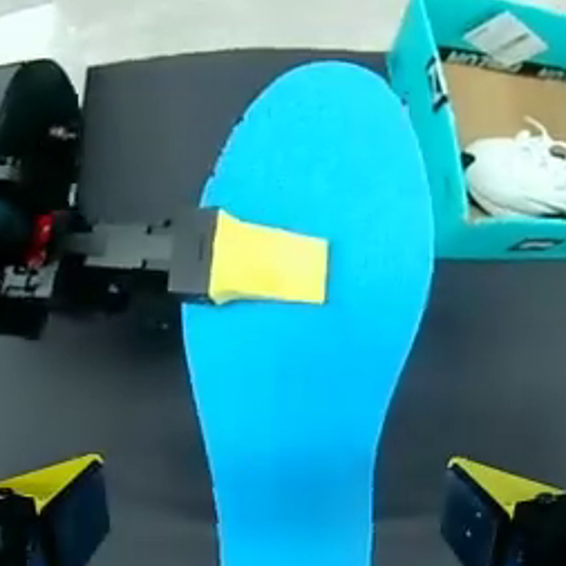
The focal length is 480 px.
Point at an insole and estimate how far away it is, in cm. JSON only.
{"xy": [298, 376], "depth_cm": 15.9}
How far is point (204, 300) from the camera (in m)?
0.15
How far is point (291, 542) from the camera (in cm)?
15.8
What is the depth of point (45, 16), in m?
0.42
